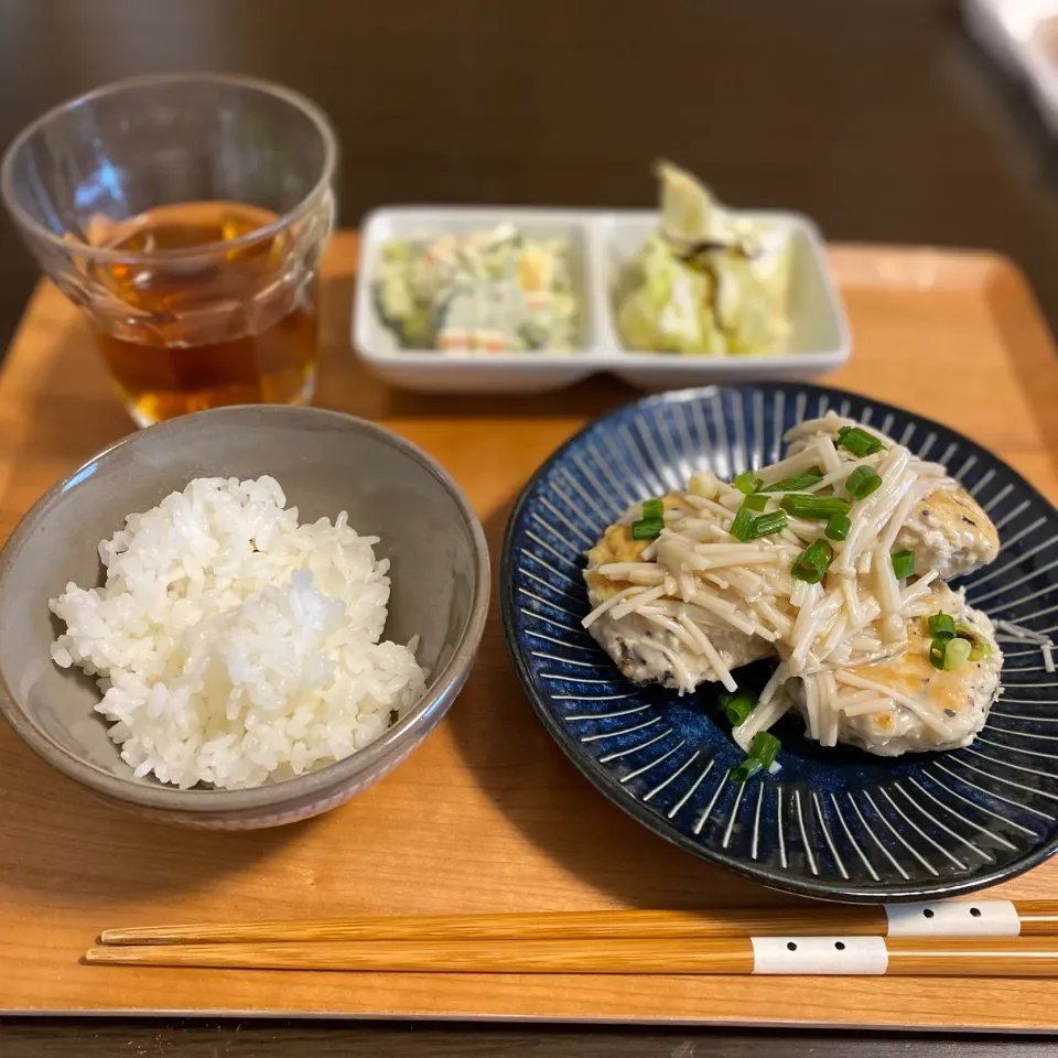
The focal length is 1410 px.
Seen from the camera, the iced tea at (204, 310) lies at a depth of 0.385 m.
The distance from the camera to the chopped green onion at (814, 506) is 0.351 m.
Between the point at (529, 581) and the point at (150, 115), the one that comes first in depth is the point at (529, 581).
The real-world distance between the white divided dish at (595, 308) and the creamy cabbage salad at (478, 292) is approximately 0.038 m.
